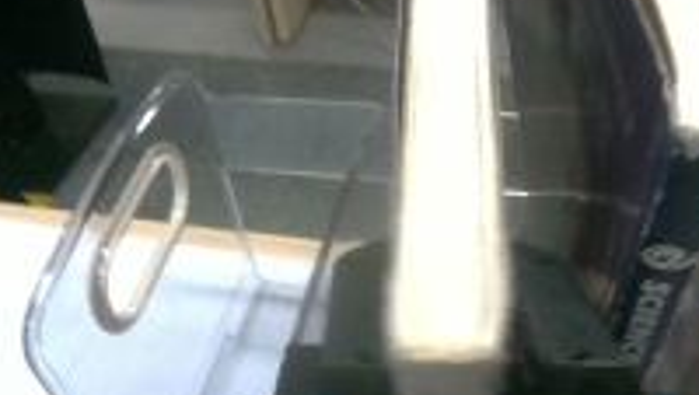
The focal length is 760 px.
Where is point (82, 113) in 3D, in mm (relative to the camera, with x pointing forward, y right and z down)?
(1568, -539, -167)

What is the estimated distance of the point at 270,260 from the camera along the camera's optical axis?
1.394ft

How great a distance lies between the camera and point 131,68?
1742 mm

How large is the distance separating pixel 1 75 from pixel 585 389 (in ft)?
5.247

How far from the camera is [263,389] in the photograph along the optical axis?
36.4 centimetres

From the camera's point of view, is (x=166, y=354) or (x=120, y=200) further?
(x=166, y=354)

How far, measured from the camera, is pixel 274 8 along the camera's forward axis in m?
1.700

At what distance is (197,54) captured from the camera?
175.3 centimetres

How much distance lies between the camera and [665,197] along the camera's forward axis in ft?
0.244

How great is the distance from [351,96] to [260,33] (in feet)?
1.032

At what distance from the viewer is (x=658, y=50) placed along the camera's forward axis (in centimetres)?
7.1

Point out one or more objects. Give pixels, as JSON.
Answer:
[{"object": "thin magazine", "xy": [445, 148]}]

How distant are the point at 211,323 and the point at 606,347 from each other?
0.341m

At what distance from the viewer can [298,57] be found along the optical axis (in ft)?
5.605

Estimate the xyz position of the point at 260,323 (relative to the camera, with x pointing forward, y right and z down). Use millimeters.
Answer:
(394, -46, 66)

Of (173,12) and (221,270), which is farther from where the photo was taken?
(173,12)

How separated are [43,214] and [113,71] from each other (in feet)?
4.401

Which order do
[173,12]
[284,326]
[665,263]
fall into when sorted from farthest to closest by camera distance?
[173,12] > [284,326] > [665,263]
